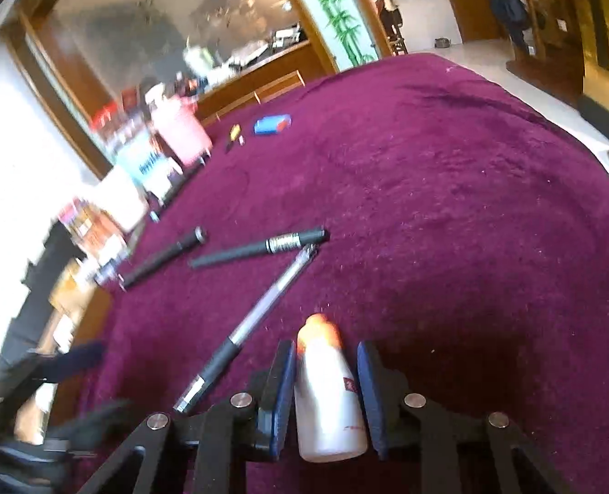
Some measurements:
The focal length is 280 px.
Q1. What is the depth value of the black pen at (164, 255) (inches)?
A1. Roughly 11.5 inches from the viewpoint.

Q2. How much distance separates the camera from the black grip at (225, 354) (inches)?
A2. Its depth is about 6.5 inches.

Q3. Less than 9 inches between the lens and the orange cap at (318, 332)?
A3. yes

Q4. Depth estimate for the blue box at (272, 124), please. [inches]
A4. About 16.6 inches from the camera.

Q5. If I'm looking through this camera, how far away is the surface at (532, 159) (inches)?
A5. 6.1 inches.

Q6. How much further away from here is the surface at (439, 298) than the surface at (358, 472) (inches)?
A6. Depth difference is 1.6 inches.

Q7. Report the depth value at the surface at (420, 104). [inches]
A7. It's about 11.5 inches away.

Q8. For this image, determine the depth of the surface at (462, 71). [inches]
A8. Roughly 12.6 inches.

